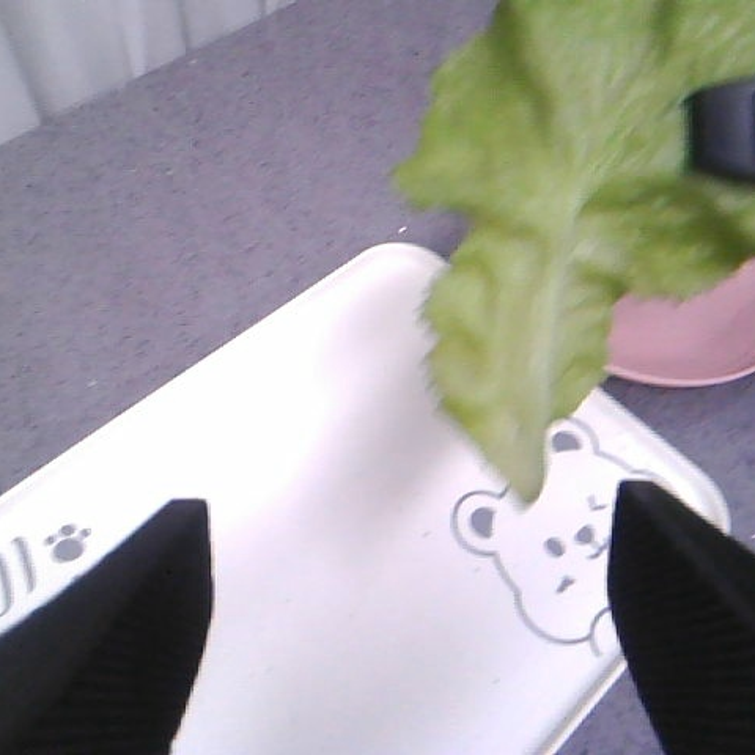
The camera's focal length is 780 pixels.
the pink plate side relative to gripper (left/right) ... right
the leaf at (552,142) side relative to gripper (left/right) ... right
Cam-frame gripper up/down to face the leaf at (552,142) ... up
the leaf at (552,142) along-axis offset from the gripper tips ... 11.4cm
